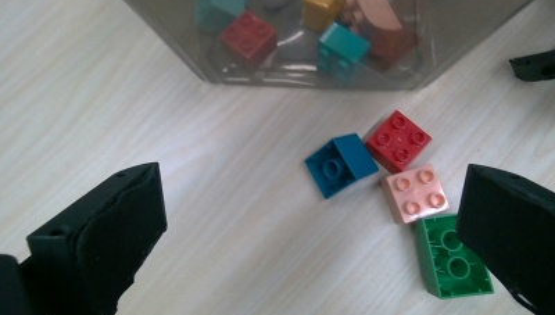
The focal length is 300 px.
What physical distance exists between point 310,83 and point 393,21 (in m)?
0.10

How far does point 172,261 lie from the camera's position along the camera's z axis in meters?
0.22

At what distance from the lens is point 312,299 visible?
202mm

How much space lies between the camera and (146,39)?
26.3cm

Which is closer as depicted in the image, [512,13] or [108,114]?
[512,13]

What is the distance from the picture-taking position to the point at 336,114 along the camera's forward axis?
9.12 inches

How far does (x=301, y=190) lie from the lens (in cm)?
22.0

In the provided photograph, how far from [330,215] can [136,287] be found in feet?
0.48

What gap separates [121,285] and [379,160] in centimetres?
18.3

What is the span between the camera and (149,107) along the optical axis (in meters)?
0.25

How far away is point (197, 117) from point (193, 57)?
5.6 cm

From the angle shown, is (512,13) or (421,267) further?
(421,267)

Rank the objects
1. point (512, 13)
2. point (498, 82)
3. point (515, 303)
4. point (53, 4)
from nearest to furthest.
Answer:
point (512, 13), point (515, 303), point (498, 82), point (53, 4)

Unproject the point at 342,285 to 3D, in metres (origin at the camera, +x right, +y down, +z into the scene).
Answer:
(0.044, 0.087, 0.203)

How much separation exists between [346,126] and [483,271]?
0.13 metres

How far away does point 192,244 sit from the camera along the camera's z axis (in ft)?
0.72

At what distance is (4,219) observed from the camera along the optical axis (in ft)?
0.77

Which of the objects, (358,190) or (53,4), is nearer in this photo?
(358,190)

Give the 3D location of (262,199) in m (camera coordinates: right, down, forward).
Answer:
(-0.011, 0.030, 0.221)

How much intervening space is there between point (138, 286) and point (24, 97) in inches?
7.52

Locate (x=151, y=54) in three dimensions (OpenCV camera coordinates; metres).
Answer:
(-0.107, -0.088, 0.259)

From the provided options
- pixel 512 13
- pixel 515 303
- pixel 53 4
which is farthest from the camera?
pixel 53 4

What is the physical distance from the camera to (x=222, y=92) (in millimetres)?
245
